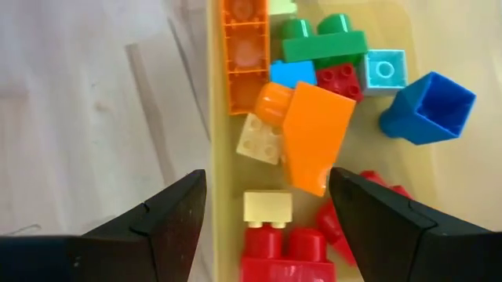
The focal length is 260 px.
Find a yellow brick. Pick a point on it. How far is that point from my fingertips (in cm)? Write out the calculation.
Where the fingertips would meet: at (274, 184), depth ≈ 10.9 cm
Yellow brick: at (267, 203), depth ≈ 17.0 cm
Forward = object depth - fingertip depth = 17.0 - 10.9 = 6.1 cm
Right of the fingertips ≈ 0.2 cm
Down from the fingertips ≈ 2.3 cm
Total distance = sqrt(forward^2 + right^2 + down^2) = sqrt(6.1^2 + 0.2^2 + 2.3^2) = 6.5 cm
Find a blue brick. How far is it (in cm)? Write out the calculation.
Pixel: (431, 98)
Edge pixels: (396, 96), (462, 129)
Apparent size = sqrt((462 - 396)^2 + (129 - 96)^2) = 74 px
Real size ≈ 4.6 cm
Distance from the camera = focal length * real size / apparent size = 260 * 4.6 / 74 = 16.2 cm
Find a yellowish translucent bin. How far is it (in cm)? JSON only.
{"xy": [447, 31], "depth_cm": 22.8}
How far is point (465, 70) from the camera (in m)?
0.222
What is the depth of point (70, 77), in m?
0.216
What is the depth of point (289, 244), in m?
0.179
